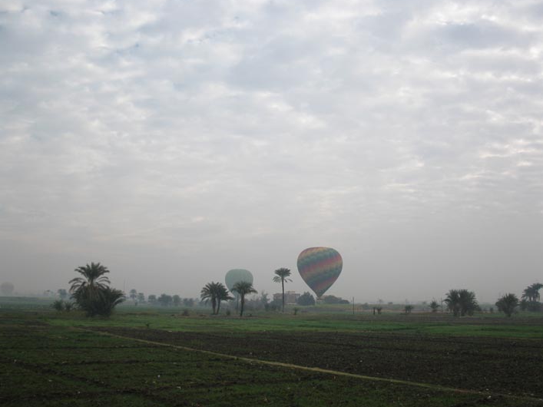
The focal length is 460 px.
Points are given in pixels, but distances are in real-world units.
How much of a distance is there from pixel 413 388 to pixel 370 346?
16952 mm

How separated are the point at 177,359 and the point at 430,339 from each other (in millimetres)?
25507

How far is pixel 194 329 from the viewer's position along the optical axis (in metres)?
51.4

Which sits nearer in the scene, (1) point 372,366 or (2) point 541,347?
(1) point 372,366

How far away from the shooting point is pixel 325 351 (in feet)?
101

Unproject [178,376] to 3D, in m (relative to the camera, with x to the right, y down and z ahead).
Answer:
(-3.91, 7.30, 19.43)

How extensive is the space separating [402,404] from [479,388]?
506 cm

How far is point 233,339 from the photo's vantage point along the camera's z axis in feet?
128

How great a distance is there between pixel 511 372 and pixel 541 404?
296 inches

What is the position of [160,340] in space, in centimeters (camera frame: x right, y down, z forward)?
(-873, 1077, 3621)

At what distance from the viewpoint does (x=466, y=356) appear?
93.0 ft

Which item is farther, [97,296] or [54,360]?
[97,296]

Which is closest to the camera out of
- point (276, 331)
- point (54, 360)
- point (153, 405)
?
point (153, 405)

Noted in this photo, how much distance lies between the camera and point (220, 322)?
7118cm

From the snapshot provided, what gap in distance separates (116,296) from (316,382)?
59272 mm

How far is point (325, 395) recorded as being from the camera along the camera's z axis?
16.2 m

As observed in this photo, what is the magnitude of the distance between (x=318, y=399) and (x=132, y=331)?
33911 mm

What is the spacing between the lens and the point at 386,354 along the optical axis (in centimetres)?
2912

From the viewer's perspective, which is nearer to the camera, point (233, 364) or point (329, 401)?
point (329, 401)

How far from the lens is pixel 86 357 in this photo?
24374mm

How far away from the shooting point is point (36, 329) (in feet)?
143

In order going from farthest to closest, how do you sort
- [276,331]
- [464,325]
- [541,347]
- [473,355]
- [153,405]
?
[464,325], [276,331], [541,347], [473,355], [153,405]

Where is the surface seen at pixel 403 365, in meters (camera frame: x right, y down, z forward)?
(6.83, 8.41, 23.95)
